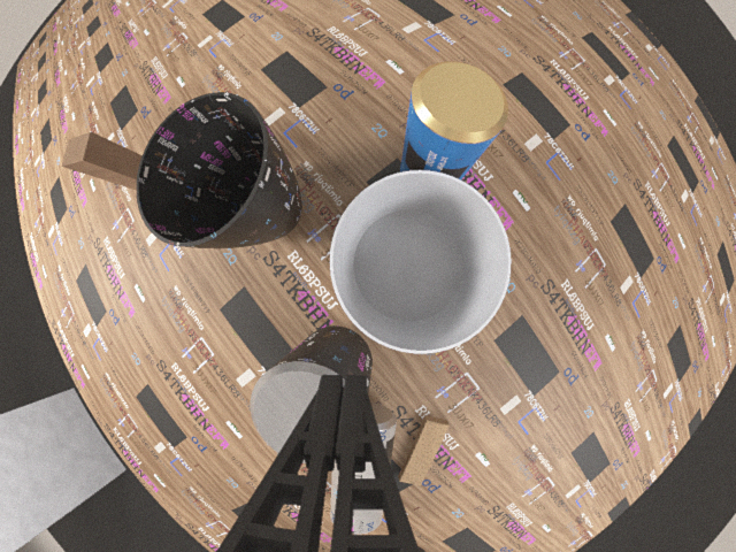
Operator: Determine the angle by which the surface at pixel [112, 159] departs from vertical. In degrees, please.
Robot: 0
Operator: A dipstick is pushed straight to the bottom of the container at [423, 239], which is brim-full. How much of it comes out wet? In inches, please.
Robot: 4
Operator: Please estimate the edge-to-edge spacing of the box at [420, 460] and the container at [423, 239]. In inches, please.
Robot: 4
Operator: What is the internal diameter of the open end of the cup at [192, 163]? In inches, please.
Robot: 3
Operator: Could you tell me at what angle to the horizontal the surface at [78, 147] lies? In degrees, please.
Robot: 0
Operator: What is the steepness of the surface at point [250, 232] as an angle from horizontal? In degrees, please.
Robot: 86
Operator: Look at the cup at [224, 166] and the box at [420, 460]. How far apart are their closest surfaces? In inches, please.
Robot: 8
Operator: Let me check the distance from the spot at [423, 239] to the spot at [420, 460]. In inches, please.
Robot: 8
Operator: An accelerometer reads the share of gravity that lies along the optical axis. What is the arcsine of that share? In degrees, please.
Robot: 87
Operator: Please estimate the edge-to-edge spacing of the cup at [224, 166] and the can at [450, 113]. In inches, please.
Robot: 3
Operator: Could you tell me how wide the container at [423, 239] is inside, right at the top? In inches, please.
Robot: 4
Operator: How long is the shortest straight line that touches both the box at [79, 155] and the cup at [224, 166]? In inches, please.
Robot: 3
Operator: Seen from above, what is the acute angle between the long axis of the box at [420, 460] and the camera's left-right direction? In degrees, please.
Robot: 73
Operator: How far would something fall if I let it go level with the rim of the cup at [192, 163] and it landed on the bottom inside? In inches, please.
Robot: 5
